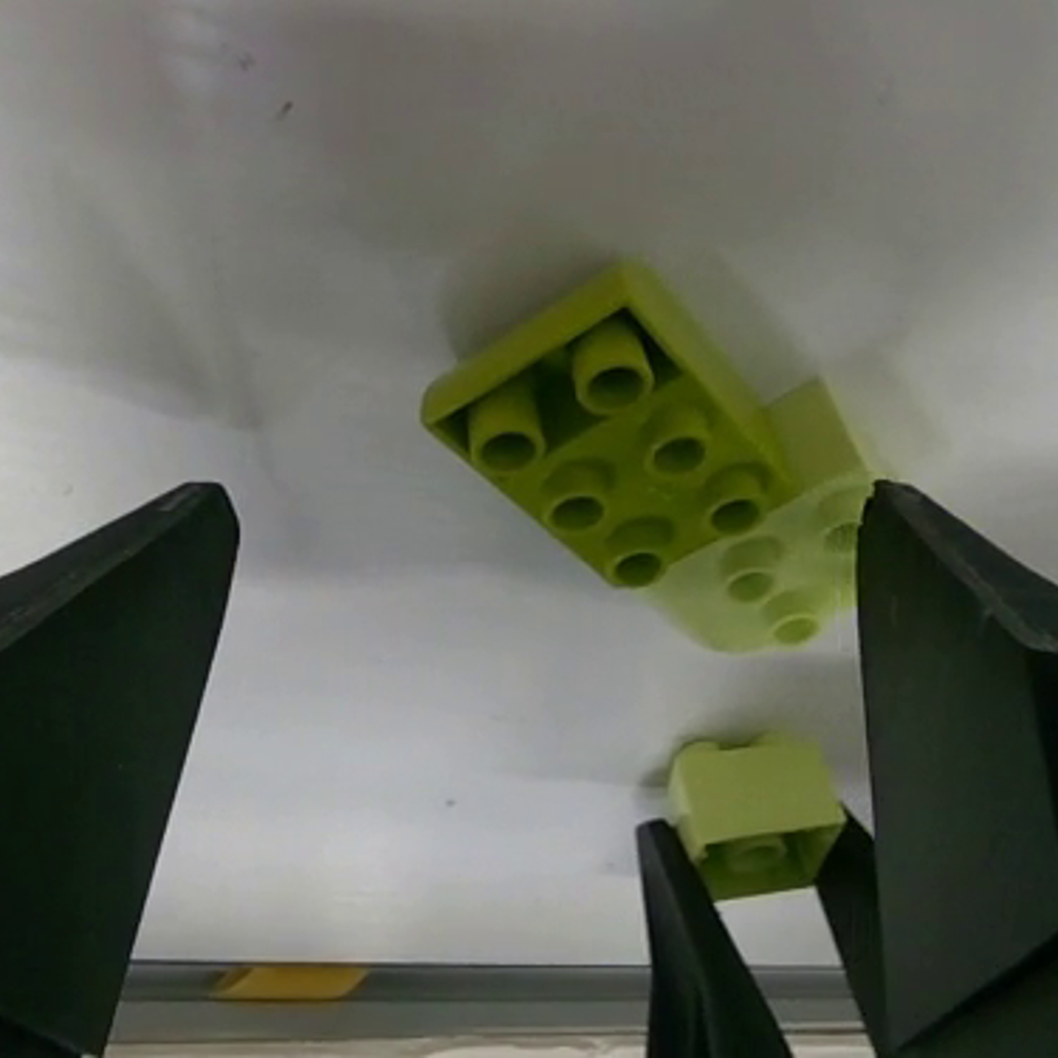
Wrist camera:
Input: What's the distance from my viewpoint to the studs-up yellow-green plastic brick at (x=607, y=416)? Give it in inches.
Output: 5.5 inches
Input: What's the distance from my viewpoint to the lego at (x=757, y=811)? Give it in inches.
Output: 8.9 inches
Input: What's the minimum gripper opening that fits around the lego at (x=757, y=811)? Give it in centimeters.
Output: 3.4 centimeters
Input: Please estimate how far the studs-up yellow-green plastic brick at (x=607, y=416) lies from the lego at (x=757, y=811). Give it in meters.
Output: 0.124 meters
